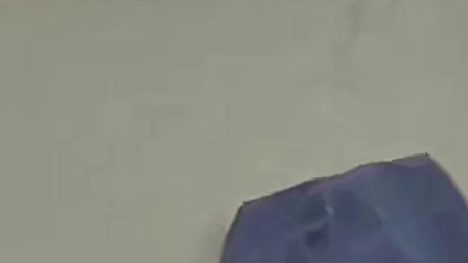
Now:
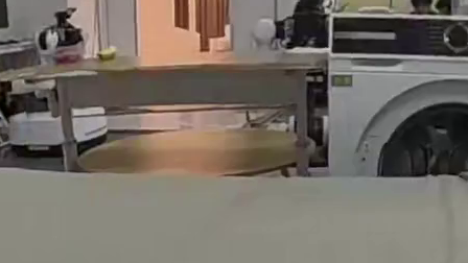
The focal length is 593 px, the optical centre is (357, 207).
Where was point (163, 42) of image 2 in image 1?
out of view
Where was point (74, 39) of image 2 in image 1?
out of view
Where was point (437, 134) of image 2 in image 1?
out of view
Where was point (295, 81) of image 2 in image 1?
out of view
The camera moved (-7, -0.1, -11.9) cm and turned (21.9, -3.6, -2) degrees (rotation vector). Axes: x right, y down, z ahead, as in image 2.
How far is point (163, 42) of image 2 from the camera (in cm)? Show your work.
Same point in image 1: out of view, so can't triangulate
Estimated depth ≈ 671.5 cm
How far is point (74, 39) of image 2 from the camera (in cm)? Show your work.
Same point in image 1: out of view, so can't triangulate
Estimated depth ≈ 360.4 cm
